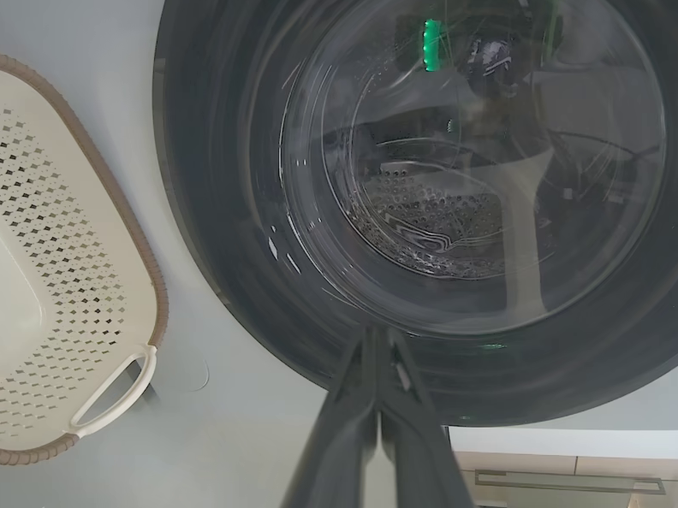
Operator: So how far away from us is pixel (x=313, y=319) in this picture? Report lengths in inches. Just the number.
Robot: 17
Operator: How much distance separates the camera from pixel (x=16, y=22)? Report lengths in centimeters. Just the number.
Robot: 38
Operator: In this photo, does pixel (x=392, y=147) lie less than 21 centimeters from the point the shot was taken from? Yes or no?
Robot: no
